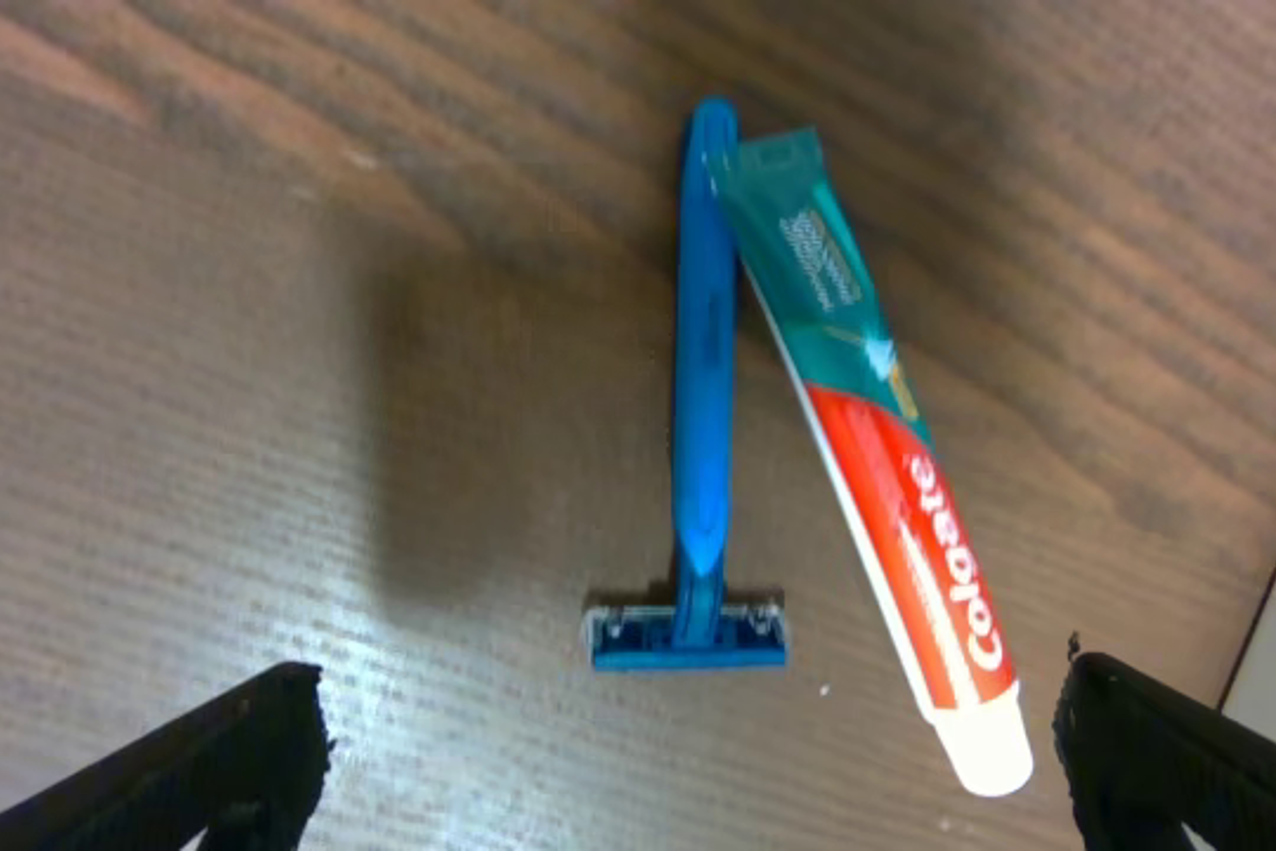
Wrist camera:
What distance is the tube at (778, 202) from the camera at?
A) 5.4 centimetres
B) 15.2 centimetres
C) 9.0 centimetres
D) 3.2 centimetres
B) 15.2 centimetres
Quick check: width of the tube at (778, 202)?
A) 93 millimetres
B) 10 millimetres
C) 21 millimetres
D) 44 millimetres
C) 21 millimetres
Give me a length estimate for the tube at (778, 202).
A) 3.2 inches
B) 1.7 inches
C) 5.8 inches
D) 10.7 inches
C) 5.8 inches
